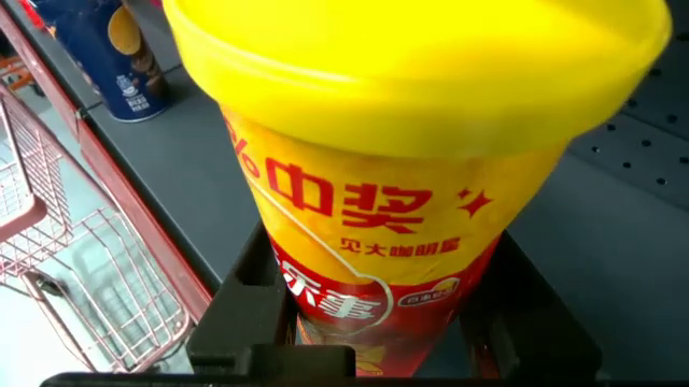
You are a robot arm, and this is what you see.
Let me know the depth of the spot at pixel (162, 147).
13.2 inches.
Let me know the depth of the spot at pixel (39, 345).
43.1 inches.
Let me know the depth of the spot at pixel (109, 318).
44.6 inches.
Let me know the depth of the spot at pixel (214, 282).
9.9 inches.
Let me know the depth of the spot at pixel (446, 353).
8.4 inches.
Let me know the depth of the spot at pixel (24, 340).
43.7 inches.
